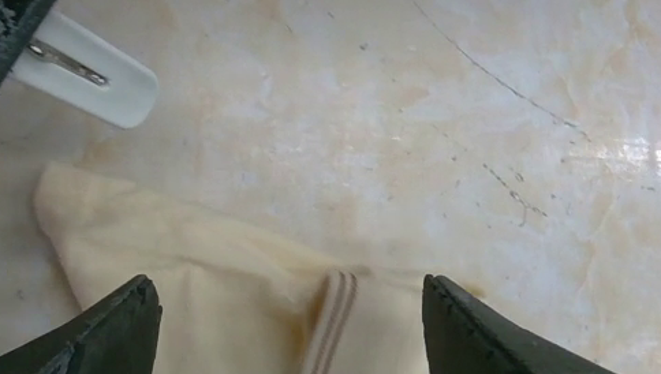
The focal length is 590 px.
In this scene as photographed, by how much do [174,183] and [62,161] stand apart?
0.118 ft

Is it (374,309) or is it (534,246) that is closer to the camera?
(374,309)

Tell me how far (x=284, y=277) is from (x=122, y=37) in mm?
98

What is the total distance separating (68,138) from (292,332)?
0.10 metres

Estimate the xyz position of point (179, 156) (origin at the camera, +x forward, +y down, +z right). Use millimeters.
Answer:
(195, -10, -51)

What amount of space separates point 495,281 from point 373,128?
7.2 centimetres

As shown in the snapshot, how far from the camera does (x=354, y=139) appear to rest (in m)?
0.22

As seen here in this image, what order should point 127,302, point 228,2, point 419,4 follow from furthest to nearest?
point 419,4, point 228,2, point 127,302

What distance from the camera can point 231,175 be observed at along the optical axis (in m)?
0.20

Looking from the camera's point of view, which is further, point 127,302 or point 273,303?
point 273,303

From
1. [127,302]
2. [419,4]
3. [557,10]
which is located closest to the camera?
[127,302]

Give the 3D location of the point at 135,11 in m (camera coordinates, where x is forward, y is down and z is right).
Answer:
(0.201, -0.060, -0.067)

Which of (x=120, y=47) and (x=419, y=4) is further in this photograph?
(x=419, y=4)

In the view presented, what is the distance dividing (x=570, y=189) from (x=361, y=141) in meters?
0.09

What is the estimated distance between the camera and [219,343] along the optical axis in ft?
0.59

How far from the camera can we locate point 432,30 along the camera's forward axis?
0.23 meters

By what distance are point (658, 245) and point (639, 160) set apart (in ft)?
0.12

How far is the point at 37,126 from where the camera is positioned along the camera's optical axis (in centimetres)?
18.3

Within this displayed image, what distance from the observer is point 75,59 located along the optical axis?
0.11 metres

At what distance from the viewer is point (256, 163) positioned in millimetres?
203

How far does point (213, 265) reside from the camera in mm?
185

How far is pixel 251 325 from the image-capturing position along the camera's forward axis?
184 millimetres

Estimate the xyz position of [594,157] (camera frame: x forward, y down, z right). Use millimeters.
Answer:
(246, -12, 106)
